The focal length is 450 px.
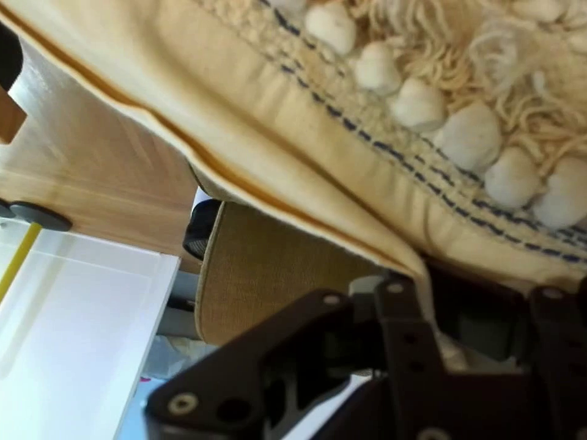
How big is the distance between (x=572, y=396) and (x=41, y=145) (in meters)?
2.60

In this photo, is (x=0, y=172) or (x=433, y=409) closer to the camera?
(x=433, y=409)

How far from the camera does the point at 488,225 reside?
13.6 cm

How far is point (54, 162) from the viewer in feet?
8.02

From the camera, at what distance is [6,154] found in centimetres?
248.3

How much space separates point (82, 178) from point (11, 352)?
4.124ft

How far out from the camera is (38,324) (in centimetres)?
297.0

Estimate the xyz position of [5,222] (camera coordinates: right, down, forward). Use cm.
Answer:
(-196.9, 1.5, 319.0)

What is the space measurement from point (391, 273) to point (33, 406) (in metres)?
3.28

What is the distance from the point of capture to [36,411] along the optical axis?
2777mm

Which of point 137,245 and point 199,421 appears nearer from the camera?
point 199,421

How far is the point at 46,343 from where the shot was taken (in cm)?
293.1

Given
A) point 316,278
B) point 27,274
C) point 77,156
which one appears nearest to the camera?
point 316,278

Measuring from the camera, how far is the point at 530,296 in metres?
0.12

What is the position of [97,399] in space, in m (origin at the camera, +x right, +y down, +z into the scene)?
(-1.208, 1.116, 2.846)

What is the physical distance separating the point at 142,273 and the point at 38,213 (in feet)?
2.50

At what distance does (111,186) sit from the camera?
2534 mm

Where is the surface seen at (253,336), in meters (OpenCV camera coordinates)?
(-0.009, 0.027, 0.104)

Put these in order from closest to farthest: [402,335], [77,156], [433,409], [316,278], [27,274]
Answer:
[433,409], [402,335], [316,278], [77,156], [27,274]

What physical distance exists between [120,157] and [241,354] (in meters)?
2.31

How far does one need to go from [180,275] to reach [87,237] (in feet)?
2.27

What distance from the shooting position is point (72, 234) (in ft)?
10.62
